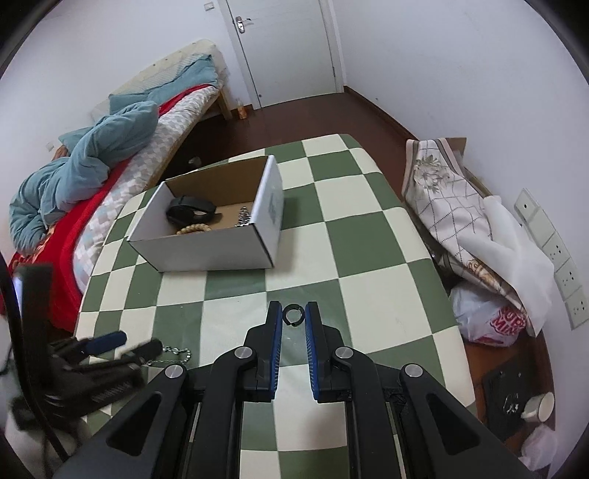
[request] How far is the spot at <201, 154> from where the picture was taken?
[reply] 155.3 cm.
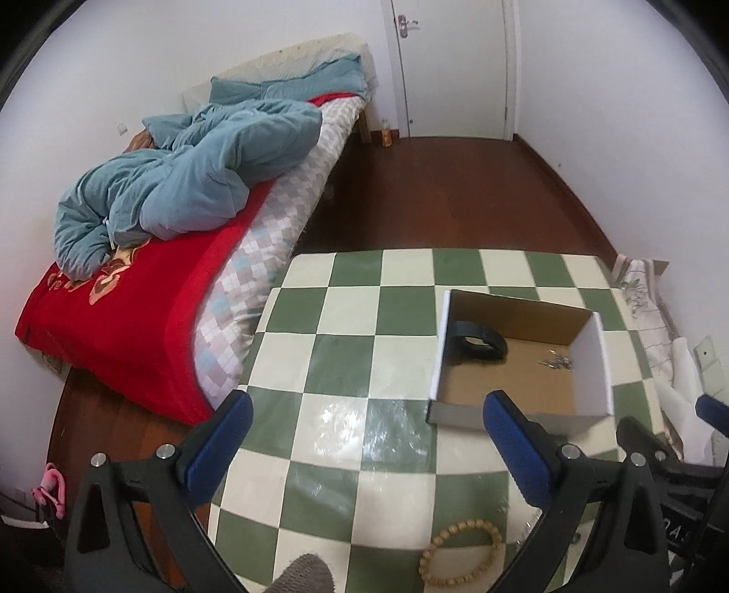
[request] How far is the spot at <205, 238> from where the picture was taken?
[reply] 45.5 cm.
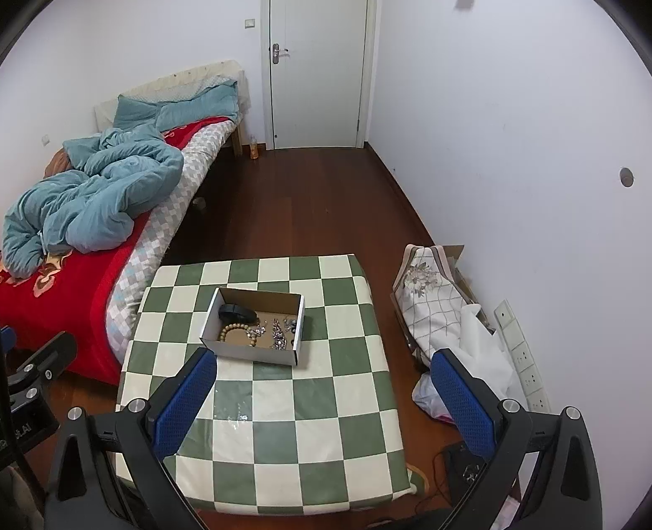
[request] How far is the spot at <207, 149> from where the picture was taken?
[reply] 121.9 cm.
